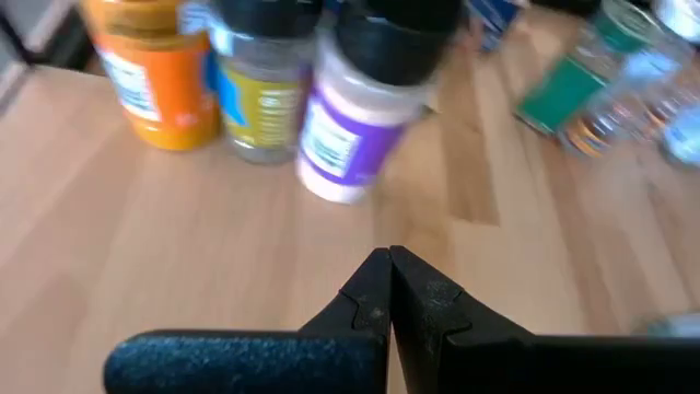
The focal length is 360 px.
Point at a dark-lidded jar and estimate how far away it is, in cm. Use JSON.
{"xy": [260, 31], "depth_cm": 12.6}
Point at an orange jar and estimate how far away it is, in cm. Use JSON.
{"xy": [147, 32], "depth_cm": 12.6}
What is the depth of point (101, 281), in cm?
15.3
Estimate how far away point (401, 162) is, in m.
0.281
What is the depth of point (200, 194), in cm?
18.2
